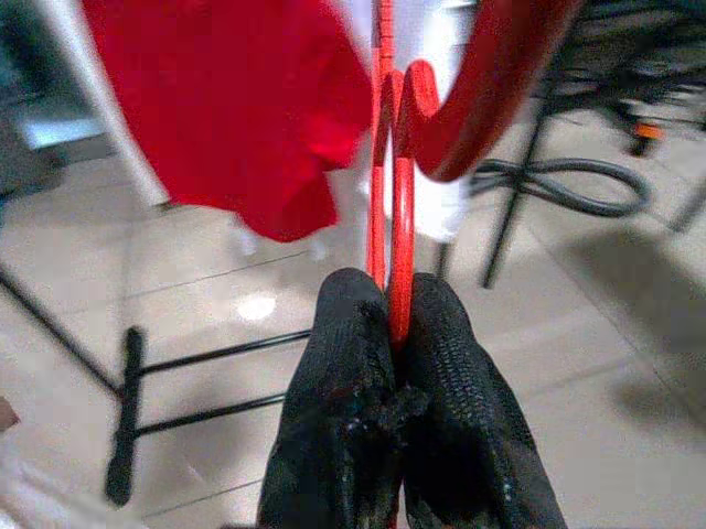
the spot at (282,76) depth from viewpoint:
39.1 cm
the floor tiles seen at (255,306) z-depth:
103.9 cm
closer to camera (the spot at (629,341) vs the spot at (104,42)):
the spot at (104,42)
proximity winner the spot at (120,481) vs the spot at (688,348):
the spot at (120,481)
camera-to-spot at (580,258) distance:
108.3 cm
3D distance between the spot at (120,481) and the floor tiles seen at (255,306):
42.5 cm
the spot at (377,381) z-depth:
6.1 cm
